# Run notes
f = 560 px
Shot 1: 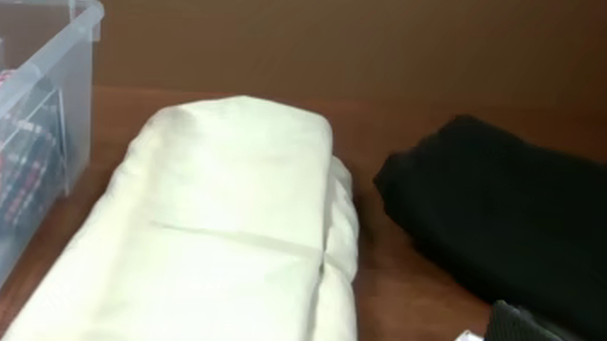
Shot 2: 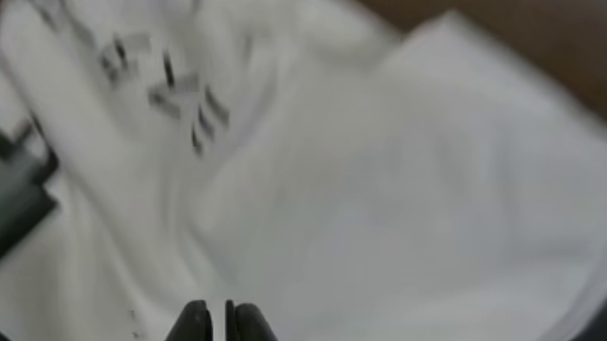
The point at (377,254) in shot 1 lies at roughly 403 millimetres from the camera.
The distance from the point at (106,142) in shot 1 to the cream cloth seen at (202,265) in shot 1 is 234 millimetres.
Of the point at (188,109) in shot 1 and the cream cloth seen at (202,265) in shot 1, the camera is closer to the cream cloth seen at (202,265) in shot 1.
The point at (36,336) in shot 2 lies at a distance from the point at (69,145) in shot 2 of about 47 millimetres.
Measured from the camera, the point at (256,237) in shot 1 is 339 millimetres away.
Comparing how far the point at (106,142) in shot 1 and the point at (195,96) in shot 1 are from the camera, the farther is the point at (195,96) in shot 1.
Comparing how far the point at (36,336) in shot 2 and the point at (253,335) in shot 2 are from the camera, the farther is the point at (36,336) in shot 2.
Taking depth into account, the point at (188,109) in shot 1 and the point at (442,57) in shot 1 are 298 millimetres apart.
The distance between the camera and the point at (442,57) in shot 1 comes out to 614 millimetres.
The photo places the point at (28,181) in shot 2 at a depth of 138 millimetres.
